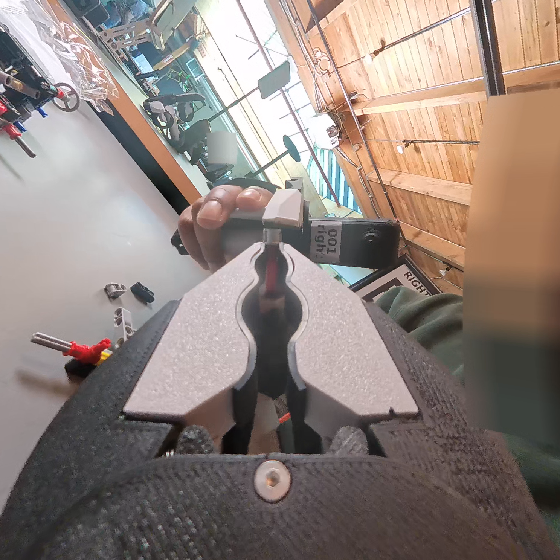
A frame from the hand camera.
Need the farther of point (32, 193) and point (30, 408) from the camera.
Point (32, 193).
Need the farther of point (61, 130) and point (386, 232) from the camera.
Point (61, 130).
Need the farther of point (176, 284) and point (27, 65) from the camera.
Point (176, 284).
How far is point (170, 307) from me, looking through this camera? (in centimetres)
9.2 cm.
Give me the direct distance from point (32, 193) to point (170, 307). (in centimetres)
20.1 cm.
